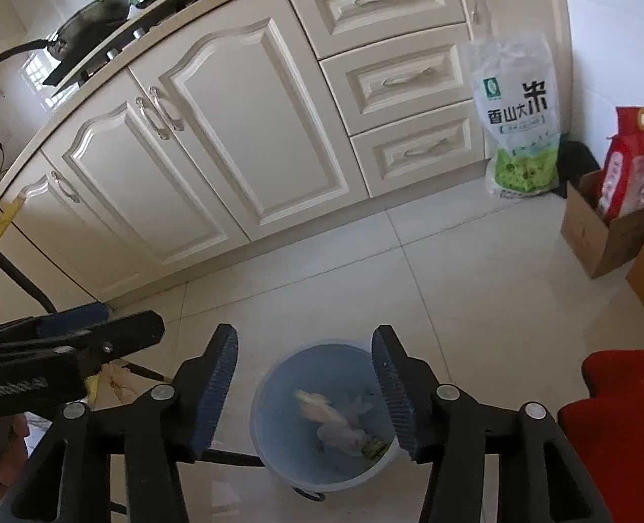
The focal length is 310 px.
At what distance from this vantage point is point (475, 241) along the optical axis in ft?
2.587

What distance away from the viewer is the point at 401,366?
0.309 feet

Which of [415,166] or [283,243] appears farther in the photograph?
[283,243]

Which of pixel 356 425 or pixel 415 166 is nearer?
pixel 356 425

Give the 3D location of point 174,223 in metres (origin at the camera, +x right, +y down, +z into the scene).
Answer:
(-0.446, -0.115, 0.875)

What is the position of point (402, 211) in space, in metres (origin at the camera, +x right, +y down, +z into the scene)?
(0.250, -0.153, 0.943)

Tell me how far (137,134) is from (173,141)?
0.330 ft

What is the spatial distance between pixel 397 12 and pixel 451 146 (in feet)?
1.345

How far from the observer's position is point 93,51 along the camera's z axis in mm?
519

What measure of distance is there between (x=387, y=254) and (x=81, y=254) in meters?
1.059

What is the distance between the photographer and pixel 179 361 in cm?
88.0

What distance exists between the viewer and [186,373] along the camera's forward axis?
0.086 m

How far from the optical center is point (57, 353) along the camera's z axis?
0.089 m

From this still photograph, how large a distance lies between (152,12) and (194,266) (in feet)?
2.745

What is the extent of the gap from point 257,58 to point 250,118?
0.502 feet

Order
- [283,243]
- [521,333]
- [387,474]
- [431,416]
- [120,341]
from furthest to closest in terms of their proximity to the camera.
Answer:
[283,243] → [521,333] → [387,474] → [120,341] → [431,416]

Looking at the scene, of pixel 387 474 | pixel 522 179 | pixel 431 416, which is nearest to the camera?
pixel 431 416

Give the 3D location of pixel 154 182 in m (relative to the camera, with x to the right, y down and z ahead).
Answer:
(-0.461, -0.218, 0.759)

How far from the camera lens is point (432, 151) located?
2.642 ft

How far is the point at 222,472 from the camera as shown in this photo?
2.009ft

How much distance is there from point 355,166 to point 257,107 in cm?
30.9

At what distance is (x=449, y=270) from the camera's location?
30.22 inches

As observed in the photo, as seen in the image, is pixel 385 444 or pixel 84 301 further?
pixel 84 301
